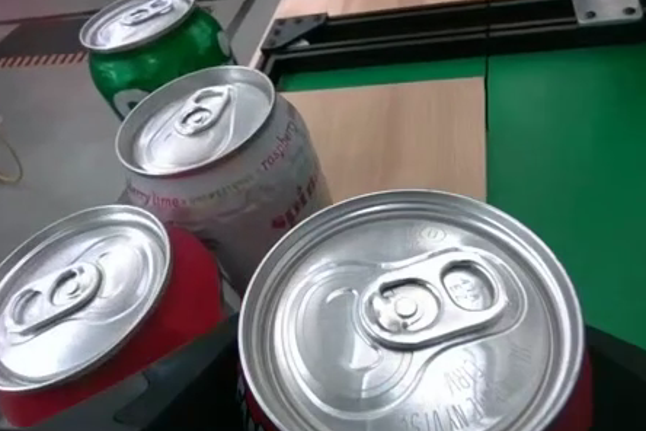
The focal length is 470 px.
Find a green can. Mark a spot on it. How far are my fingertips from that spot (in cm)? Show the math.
Where the fingertips would meet: at (404, 332), depth ~ 11.0 cm
Green can: at (160, 37), depth ~ 19.8 cm
Ahead = object depth - fingertip depth = 19.8 - 11.0 = 8.8 cm
Right of the fingertips ~ -9.4 cm
Down from the fingertips ~ -10.9 cm
Distance = sqrt(ahead**2 + right**2 + down**2) = sqrt(8.8**2 + (-9.4)**2 + (-10.9)**2) = 16.9 cm
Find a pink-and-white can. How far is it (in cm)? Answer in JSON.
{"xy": [218, 130], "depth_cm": 14.7}
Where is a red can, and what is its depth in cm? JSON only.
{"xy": [67, 319], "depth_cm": 11.0}
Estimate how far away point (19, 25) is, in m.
2.982
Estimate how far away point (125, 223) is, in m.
0.127
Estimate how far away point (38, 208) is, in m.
1.813
